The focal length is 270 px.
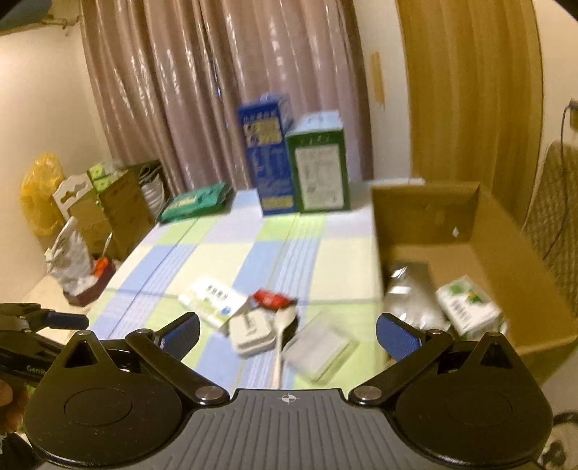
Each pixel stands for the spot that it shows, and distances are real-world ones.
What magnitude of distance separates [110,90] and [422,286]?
7.035ft

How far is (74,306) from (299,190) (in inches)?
44.33

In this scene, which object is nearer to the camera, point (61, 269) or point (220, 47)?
point (61, 269)

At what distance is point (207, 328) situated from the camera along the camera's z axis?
1.361ft

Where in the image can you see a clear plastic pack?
[320,349]

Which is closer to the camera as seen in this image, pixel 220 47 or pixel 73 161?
pixel 220 47

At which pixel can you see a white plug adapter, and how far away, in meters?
[251,331], 0.365 meters

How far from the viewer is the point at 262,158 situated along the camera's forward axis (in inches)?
22.94

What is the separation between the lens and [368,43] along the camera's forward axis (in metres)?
0.914

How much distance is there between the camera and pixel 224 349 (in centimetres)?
37.6

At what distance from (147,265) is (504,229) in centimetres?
72.5

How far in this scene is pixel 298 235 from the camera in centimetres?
58.3

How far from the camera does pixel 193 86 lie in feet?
4.357

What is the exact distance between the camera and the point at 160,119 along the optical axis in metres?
1.444

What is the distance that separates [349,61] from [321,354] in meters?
1.416

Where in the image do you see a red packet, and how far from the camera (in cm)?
(271, 299), 41.0 cm

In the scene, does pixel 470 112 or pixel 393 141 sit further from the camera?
pixel 393 141

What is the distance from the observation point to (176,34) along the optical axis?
3.702 feet

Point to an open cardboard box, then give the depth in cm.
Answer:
(481, 231), 39.4 cm

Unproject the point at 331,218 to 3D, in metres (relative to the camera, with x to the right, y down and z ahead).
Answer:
(0.102, -0.074, 0.619)

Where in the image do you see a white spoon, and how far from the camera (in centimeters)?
[285, 318], 38.6 centimeters

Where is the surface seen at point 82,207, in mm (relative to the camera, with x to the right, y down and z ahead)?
(-1013, -212, 1043)

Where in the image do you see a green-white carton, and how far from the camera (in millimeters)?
(466, 306), 283 millimeters
